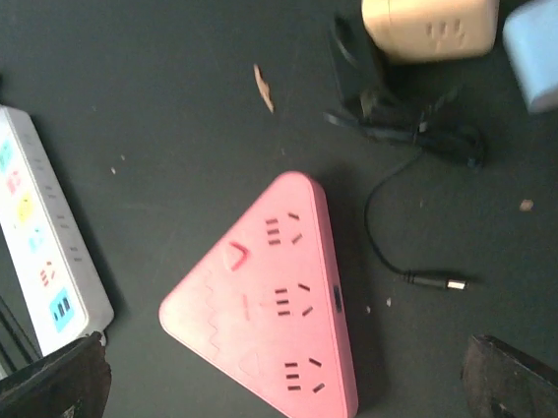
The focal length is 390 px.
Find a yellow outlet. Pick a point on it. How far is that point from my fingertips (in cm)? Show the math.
Where the fingertips would meet: at (285, 357), depth ≈ 9.6 cm
Yellow outlet: at (26, 205), depth ≈ 39.8 cm
Forward = object depth - fingertip depth = 39.8 - 9.6 = 30.2 cm
Right of the fingertips ≈ -26.2 cm
Down from the fingertips ≈ -5.3 cm
Total distance = √(forward² + right² + down²) = √(30.2² + (-26.2)² + (-5.3)²) = 40.3 cm
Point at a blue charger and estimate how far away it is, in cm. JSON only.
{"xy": [548, 32], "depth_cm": 16.9}
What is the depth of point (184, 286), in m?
0.245
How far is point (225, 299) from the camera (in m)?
0.234
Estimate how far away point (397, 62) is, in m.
0.228
